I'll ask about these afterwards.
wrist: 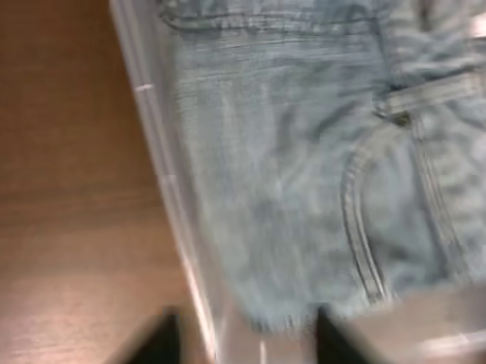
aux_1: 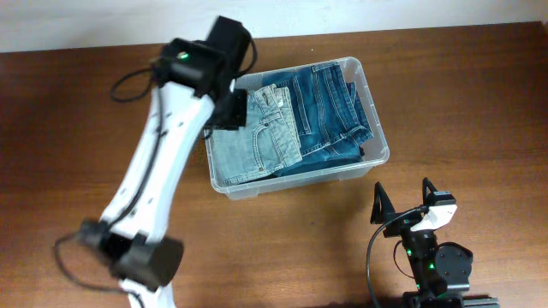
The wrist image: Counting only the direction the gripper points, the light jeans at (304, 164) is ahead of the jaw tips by 12.4 cm.
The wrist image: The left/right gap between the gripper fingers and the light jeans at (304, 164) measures 3.2 cm right.
